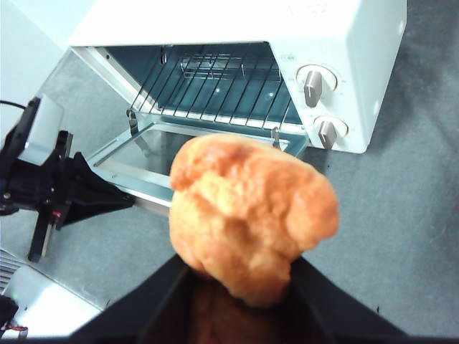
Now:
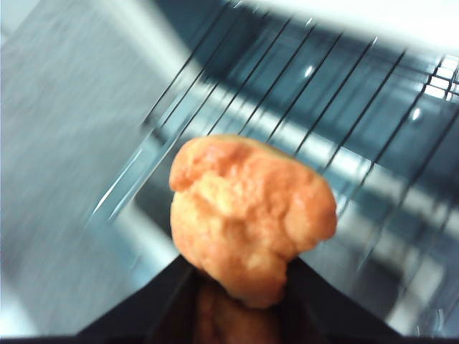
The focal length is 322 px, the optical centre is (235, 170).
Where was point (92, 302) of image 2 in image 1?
[111, 255]
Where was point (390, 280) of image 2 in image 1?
hidden
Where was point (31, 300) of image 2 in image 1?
[65, 273]
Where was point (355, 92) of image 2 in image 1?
[245, 92]
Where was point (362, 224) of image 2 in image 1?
hidden
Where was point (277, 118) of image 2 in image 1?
[207, 115]
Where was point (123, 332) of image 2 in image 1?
on the gripper
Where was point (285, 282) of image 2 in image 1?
on the gripper
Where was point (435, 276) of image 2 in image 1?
hidden
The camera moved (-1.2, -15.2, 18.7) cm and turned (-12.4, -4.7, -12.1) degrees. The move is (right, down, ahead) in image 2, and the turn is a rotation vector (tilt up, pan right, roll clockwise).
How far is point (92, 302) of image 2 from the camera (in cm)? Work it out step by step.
In image 1: (111, 255)
Lens distortion: small
Corrected for the turn = (111, 255) rotated by (12.4, 4.7, 12.1) degrees = (136, 159)
Disparity in y = 159 − 302 = -143 px
Pixels from centre = 159 − 170 = -11 px
Depth = (focal length × move down − pixels from centre × move ahead) / disparity = (322 × (-15.2) − (-11) × 18.7) / (-143) = (-4894.4 − (-205.7)) / (-143) = -4688.7 / (-143) = 32.8 cm
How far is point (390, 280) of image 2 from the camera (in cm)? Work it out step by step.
In image 1: hidden, so can't triangulate
Estimated depth ≈ 23.7 cm
